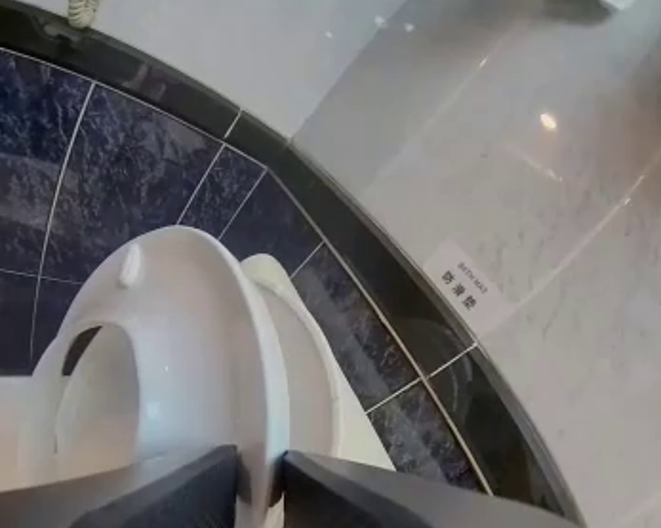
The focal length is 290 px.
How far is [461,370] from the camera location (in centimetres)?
28.0

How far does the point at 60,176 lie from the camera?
0.331 metres

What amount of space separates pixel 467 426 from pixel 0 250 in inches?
30.14

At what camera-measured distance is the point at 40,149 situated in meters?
0.289

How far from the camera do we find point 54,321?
0.474 metres

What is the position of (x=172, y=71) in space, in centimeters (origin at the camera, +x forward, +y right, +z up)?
(34.6, -21.2, 29.2)

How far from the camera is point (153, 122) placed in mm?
379

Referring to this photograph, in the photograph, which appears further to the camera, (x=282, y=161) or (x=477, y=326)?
(x=282, y=161)

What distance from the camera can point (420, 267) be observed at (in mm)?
338

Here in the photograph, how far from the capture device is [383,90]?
16.90 inches

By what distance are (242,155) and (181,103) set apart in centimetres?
14.7

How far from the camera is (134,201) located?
1.443 feet

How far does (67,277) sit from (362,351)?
23.37 inches

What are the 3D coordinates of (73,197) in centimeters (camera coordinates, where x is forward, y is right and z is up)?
(36.4, -42.2, 13.2)

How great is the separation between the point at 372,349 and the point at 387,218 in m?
0.167

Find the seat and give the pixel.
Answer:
[204,345]

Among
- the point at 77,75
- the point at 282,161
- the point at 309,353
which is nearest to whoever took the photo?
the point at 309,353

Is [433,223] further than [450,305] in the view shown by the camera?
Yes
